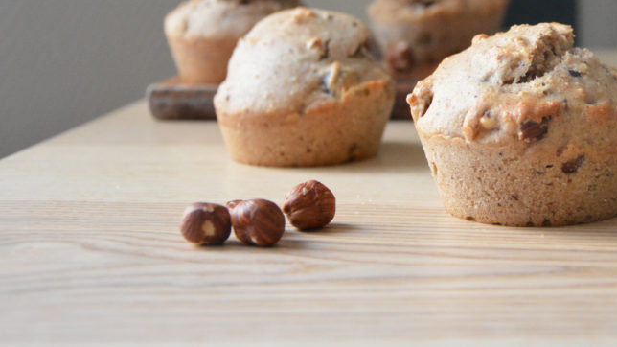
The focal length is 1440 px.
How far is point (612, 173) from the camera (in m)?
0.441
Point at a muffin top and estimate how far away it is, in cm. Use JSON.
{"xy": [528, 92], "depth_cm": 44.0}
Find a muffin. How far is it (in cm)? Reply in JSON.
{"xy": [530, 129], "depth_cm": 43.1}
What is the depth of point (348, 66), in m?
0.528
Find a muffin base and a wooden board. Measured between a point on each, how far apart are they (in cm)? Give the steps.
Muffin base: at (534, 181), depth ≈ 43.6 cm
Wooden board: at (180, 100), depth ≈ 61.4 cm
Difference across the image ≈ 14.6 cm
Depth difference = 61.4 − 43.6 = 17.8 cm
Total distance = √(difference across the image² + depth difference²) = √(14.6² + 17.8²) = 23.0 cm
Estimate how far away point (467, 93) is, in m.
0.448
